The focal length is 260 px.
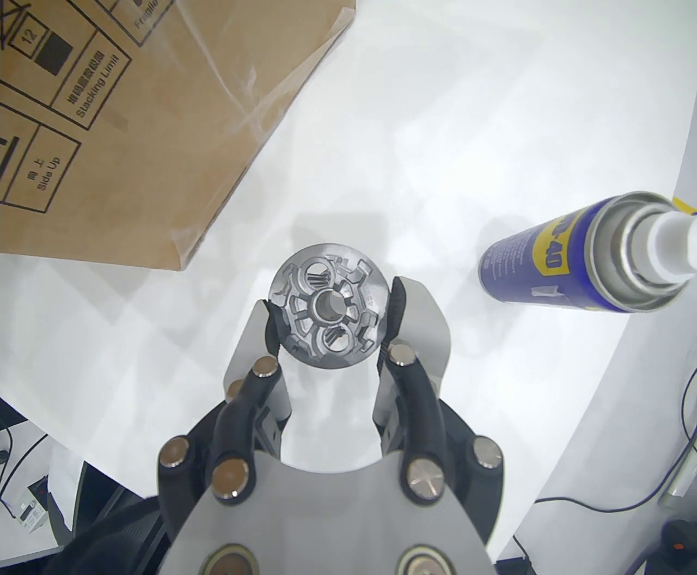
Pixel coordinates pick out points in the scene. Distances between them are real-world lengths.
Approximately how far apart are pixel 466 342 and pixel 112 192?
8.92 inches

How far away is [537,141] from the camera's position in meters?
0.171

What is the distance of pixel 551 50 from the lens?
16.5cm

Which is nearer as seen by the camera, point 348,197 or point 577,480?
point 348,197

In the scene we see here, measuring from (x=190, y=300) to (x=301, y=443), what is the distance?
143 millimetres

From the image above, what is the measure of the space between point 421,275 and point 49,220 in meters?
0.201

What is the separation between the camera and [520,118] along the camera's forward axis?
0.171m

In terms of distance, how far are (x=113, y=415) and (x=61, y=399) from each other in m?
0.063

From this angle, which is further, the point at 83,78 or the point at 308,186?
the point at 308,186

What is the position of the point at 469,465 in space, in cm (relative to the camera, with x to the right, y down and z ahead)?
(3.5, 4.3, 6.5)

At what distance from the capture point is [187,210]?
0.171m

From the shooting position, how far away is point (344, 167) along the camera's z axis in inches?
7.51

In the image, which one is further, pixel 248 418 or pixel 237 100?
pixel 237 100

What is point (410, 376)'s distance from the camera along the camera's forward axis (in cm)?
7.4

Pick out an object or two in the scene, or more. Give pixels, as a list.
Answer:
- floor [644,511]

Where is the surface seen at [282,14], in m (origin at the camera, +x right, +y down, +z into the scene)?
(-0.026, -0.152, 0.130)

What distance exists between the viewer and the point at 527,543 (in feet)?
2.521

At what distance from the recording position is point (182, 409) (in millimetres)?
217
